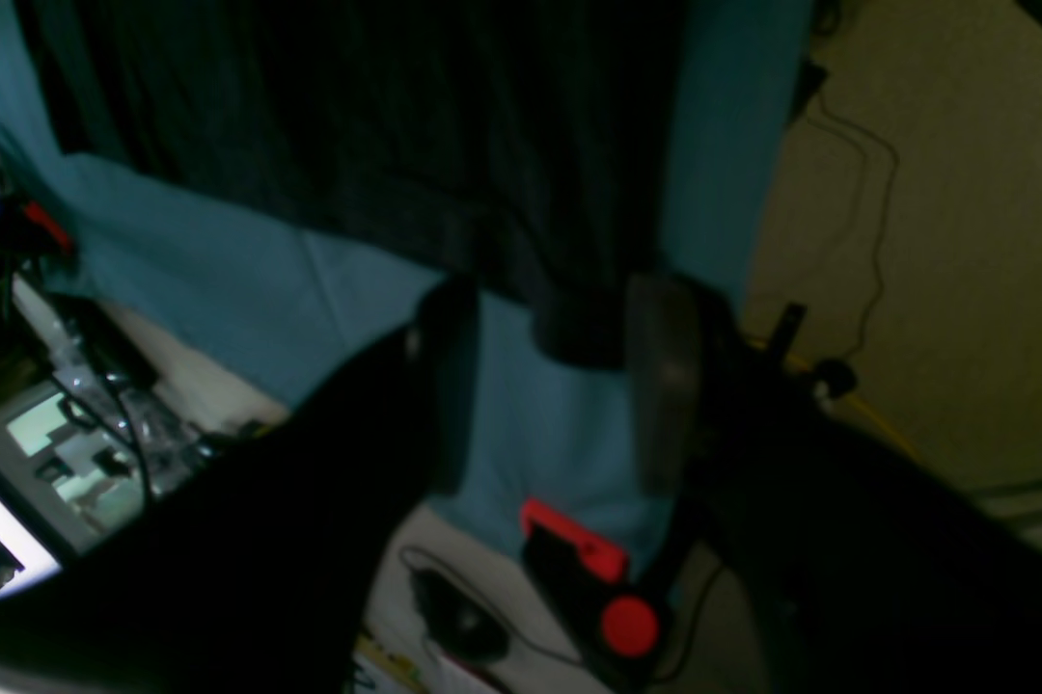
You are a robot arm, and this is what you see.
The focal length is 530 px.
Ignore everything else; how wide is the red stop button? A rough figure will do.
About 25 mm
